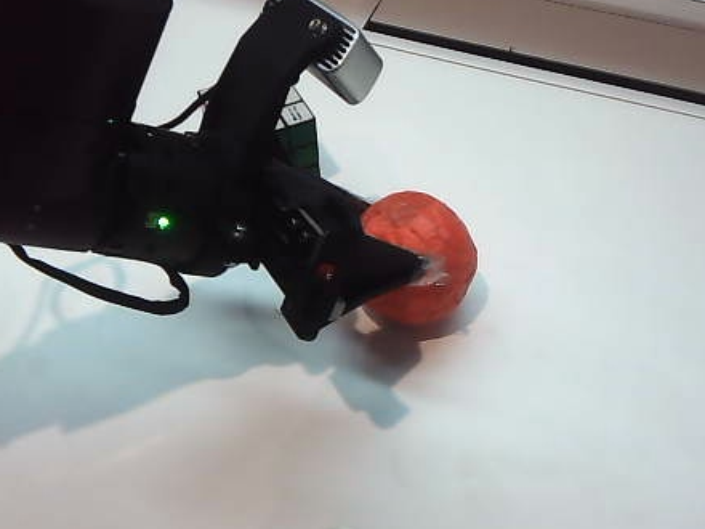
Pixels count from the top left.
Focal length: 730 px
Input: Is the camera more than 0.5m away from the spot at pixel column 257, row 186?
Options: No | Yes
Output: No
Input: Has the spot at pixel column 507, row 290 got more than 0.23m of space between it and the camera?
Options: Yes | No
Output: Yes
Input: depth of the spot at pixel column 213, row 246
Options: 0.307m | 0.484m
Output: 0.307m
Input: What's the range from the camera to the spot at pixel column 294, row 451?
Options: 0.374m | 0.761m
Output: 0.374m
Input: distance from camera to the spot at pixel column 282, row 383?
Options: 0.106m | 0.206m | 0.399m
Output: 0.399m
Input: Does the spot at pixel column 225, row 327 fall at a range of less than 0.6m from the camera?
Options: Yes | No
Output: Yes
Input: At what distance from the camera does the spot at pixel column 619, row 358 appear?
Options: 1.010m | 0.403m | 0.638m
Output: 0.403m
